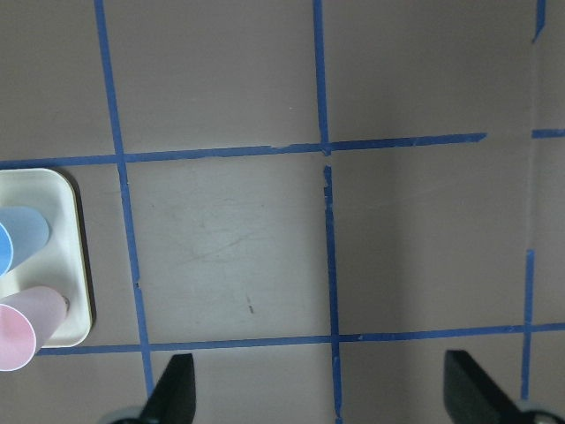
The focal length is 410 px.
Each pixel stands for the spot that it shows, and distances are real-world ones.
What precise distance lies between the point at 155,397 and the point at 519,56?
504 millimetres

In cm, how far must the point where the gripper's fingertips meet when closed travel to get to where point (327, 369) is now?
39.4

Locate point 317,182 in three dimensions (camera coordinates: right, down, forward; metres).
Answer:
(0.038, -0.037, 0.482)

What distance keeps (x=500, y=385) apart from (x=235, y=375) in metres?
0.343

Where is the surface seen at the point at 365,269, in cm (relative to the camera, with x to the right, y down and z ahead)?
(9.8, 6.9, 50.1)

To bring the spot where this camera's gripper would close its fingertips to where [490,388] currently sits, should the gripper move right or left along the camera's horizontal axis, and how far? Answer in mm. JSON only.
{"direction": "right", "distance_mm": 47}

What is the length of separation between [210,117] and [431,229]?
0.957 ft

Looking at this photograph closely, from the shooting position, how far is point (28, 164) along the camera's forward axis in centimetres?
48.1

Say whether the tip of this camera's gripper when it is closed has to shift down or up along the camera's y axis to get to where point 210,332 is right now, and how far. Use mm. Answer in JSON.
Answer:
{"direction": "down", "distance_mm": 93}

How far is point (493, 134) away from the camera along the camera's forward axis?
47.0 centimetres

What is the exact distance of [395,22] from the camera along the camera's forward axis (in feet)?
1.473

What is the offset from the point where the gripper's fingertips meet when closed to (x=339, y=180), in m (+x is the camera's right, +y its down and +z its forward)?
(0.052, -0.096, 0.321)

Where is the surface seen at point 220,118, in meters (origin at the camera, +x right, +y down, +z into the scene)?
(-0.074, -0.109, 0.469)

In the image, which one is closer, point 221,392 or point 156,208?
point 156,208

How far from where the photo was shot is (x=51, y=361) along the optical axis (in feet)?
1.727

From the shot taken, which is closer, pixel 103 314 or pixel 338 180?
pixel 338 180

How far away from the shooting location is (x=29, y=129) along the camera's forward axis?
47.4 centimetres

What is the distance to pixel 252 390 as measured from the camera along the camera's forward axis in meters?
0.531

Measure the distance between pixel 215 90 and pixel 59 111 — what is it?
18.2cm

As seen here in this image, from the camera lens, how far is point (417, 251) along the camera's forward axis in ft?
1.627

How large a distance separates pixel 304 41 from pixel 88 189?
0.303 m

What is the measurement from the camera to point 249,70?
0.460 meters

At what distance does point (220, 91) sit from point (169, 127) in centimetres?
7.2

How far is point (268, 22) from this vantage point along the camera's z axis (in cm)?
45.0

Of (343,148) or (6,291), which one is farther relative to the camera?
(6,291)
